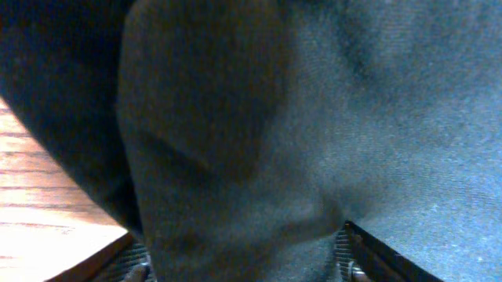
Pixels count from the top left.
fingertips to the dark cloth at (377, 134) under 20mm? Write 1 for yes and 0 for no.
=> 0
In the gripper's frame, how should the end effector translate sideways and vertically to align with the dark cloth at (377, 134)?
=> right by 42mm; up by 38mm
